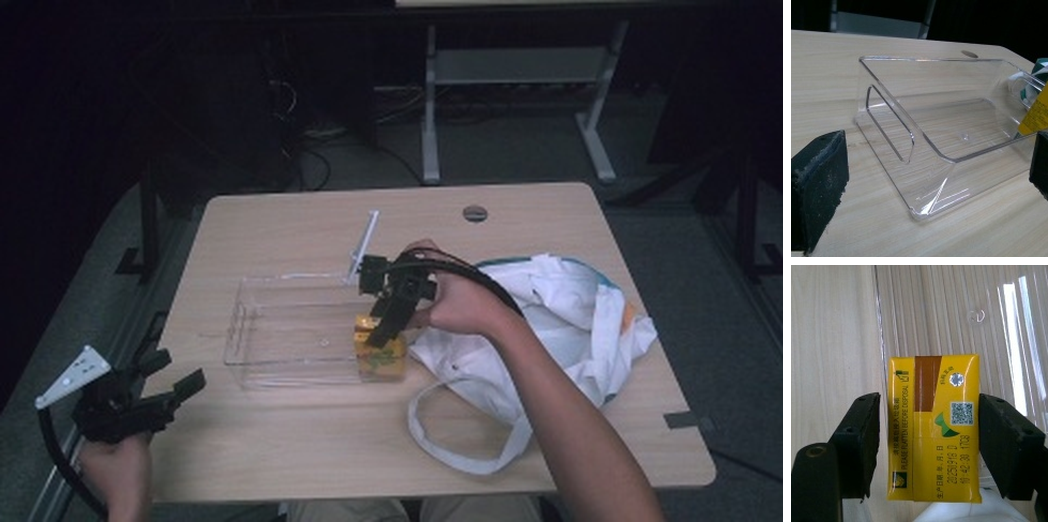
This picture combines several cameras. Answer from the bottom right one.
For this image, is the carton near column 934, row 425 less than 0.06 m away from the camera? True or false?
False
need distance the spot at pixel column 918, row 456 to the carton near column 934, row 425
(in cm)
1.2 cm
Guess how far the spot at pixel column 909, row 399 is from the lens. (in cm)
8.7 cm
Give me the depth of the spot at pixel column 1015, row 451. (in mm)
68 mm
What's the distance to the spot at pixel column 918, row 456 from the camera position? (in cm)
8.5 cm
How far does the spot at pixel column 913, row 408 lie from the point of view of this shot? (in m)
0.087 m
